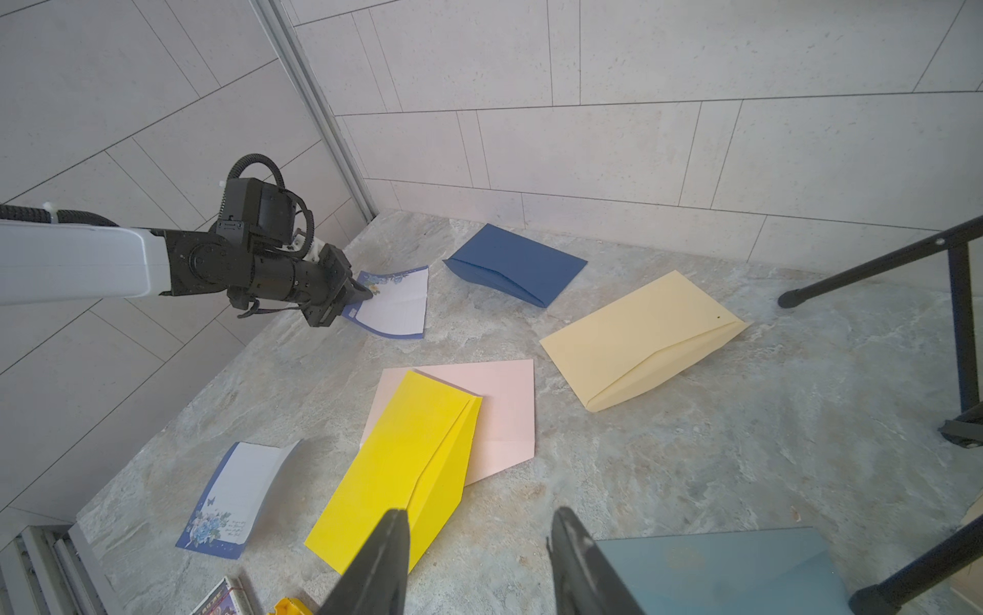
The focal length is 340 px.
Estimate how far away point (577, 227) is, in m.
0.58
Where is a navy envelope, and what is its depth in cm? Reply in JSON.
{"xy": [503, 261], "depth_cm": 59.9}
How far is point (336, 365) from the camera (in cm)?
55.0
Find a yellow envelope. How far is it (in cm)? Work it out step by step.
Location: (650, 334)
Opposite edges: (566, 379), (716, 301)
Size in pixels = √((716 − 566)² + (379 − 301)²) = 169 px
Real size ≈ 22.1 cm
Distance = focal length × real size ÷ size in pixels = 340 × 22.1 ÷ 169 = 44.5 cm
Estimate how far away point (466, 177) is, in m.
0.63
